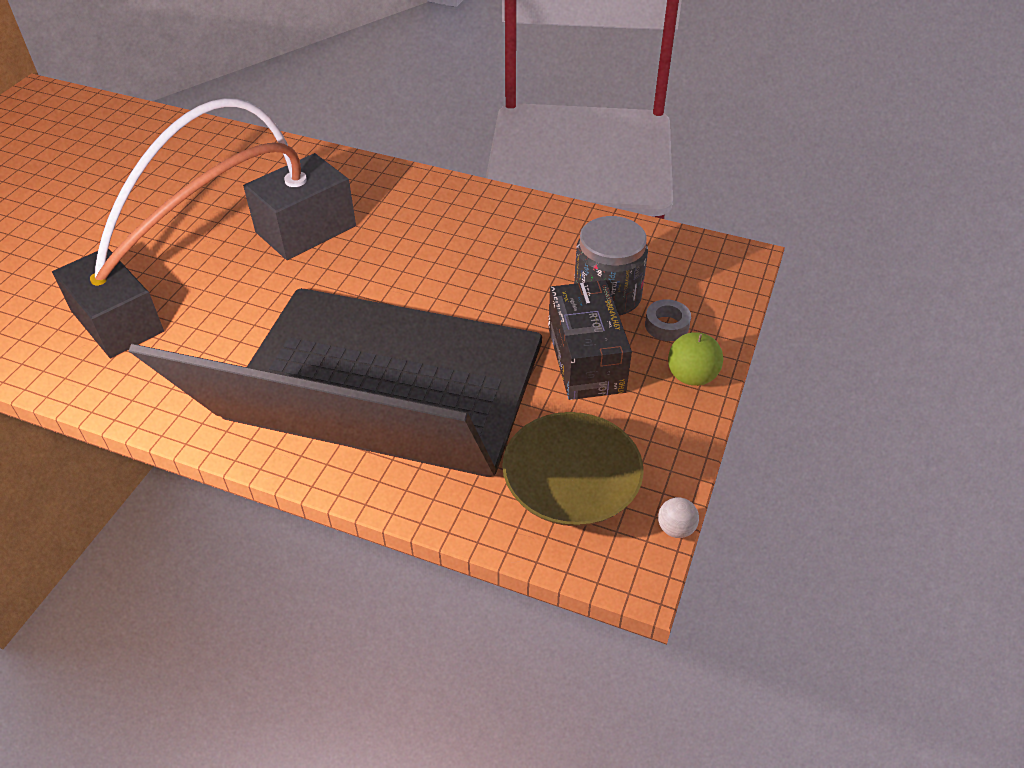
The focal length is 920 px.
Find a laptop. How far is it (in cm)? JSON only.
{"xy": [376, 364], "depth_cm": 106.2}
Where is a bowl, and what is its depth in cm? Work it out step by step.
Pixel: (572, 468)
Endpoints: (503, 469), (642, 469)
Size in the image = 642 − 503 = 139 px
Real size ≈ 14.2 cm
Distance = focal length × real size / size in the image = 920 × 14.2 / 139 = 94.0 cm
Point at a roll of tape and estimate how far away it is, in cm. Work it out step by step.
Pixel: (667, 328)
Endpoints: (646, 317), (689, 323)
Size in the image = √((689 − 646)² + (323 − 317)²) = 43 px
Real size ≈ 5.1 cm
Distance = focal length × real size / size in the image = 920 × 5.1 / 43 = 109.1 cm
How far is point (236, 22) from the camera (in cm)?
329.6
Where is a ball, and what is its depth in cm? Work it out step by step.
Pixel: (678, 517)
Endpoints: (664, 503), (692, 531)
Size in the image = √((692 − 664)² + (531 − 503)²) = 40 px
Real size ≈ 3.8 cm
Distance = focal length × real size / size in the image = 920 × 3.8 / 40 = 87.4 cm
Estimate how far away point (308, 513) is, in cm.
95.5
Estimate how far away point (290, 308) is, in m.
1.127
